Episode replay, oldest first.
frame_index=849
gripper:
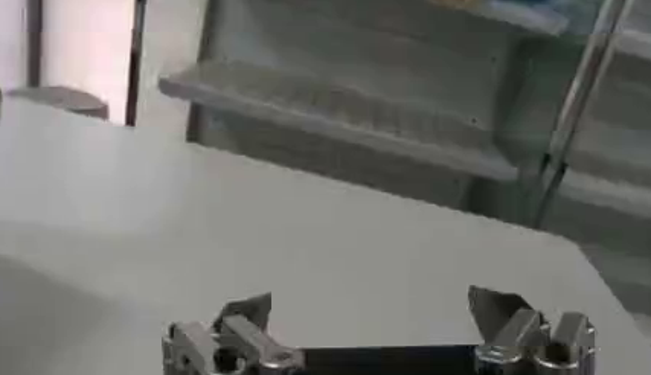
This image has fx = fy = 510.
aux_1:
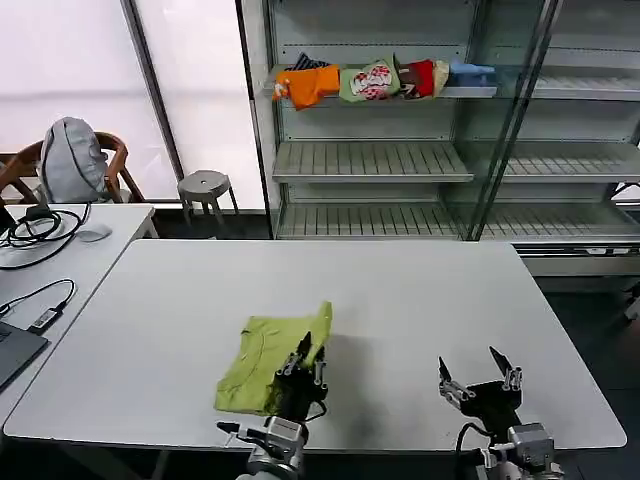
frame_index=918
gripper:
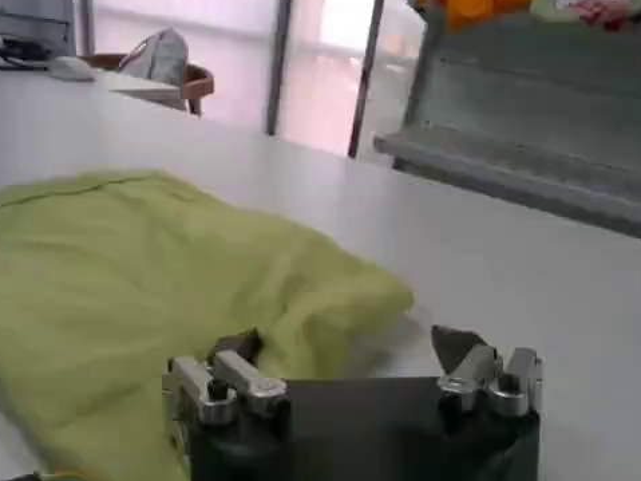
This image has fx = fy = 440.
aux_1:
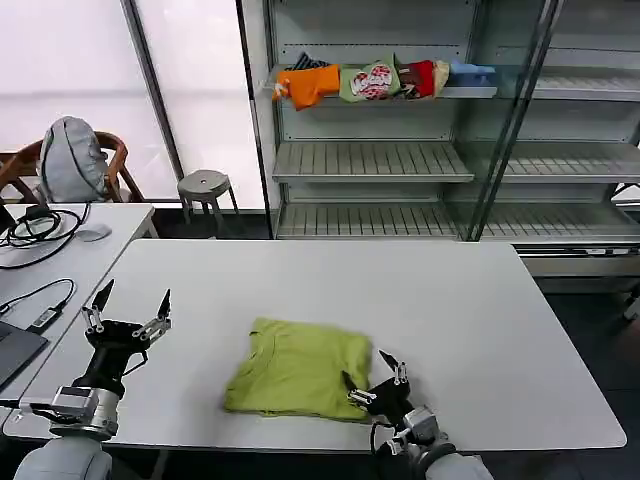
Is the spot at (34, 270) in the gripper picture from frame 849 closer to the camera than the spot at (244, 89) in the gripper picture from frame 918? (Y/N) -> Y
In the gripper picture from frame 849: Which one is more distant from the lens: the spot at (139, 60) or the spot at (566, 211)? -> the spot at (566, 211)
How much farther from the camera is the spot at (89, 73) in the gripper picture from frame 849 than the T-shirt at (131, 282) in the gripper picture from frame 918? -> 163 cm
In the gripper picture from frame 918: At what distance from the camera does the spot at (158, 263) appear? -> 28 cm
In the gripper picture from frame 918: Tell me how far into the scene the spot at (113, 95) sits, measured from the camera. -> 83 cm
